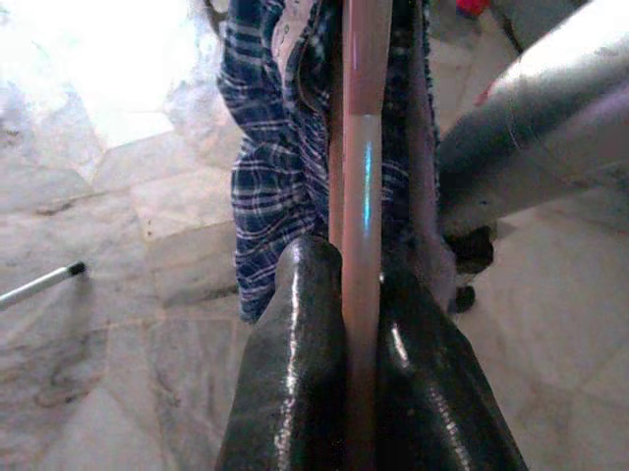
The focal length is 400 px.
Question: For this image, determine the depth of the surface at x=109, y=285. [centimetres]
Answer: The surface at x=109, y=285 has a depth from the camera of 78.4 cm.

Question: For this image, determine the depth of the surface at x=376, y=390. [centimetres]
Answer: The surface at x=376, y=390 has a depth from the camera of 6.1 cm.

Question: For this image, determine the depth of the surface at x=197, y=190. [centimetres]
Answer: The surface at x=197, y=190 has a depth from the camera of 86.2 cm.

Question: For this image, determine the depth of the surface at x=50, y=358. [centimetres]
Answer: The surface at x=50, y=358 has a depth from the camera of 72.8 cm.

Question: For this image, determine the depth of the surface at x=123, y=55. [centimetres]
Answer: The surface at x=123, y=55 has a depth from the camera of 105.1 cm.

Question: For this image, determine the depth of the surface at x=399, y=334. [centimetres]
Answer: The surface at x=399, y=334 has a depth from the camera of 6.1 cm.

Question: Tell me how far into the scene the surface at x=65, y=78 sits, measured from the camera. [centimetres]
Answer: From the viewpoint of this photo, the surface at x=65, y=78 is 102.4 cm away.

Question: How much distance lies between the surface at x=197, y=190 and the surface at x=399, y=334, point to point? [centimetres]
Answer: The Euclidean distance from the surface at x=197, y=190 to the surface at x=399, y=334 measures 85.5 cm.

